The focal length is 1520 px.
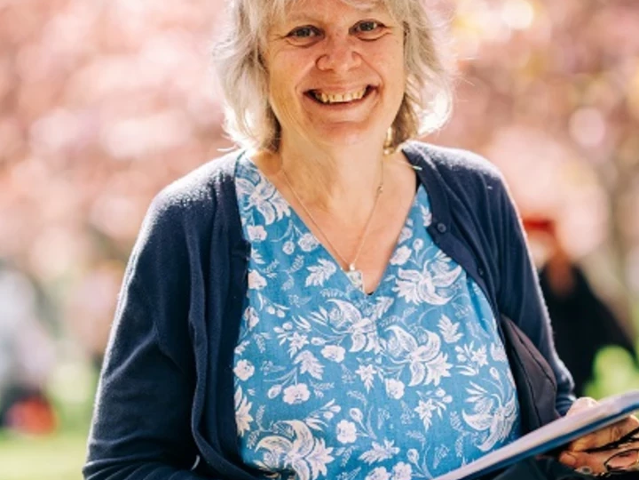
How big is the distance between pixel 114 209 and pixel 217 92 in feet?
57.0

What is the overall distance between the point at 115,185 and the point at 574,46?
7258mm

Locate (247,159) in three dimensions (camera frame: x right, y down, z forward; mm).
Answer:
(-128, -142, 2694)

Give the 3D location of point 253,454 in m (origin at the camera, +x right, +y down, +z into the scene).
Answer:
(-0.11, 0.34, 2.44)

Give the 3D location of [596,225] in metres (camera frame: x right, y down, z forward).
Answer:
(7.41, -0.39, 40.66)

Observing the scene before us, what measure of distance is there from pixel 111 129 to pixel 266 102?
12654 millimetres

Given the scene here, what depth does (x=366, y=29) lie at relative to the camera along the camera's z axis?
8.46 feet

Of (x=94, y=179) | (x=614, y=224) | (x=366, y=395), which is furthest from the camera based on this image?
(x=614, y=224)

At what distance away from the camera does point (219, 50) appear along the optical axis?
272 cm

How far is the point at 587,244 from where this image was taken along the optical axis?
122ft

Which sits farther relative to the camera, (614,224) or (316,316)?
(614,224)

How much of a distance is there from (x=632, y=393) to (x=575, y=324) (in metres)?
6.62

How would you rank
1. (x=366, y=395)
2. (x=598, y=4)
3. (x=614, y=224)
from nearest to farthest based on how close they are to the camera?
(x=366, y=395) → (x=598, y=4) → (x=614, y=224)

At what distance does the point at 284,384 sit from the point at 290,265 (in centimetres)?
22

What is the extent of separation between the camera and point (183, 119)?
14194 mm

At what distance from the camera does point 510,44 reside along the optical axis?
9.26m

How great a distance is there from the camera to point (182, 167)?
47.6 feet

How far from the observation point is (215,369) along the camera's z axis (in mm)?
2431

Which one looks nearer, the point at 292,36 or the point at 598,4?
the point at 292,36

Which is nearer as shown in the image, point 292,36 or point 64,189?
point 292,36

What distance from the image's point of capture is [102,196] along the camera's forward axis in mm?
17800

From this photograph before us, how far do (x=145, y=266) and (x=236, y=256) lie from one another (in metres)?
0.15

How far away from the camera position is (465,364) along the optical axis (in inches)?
99.2
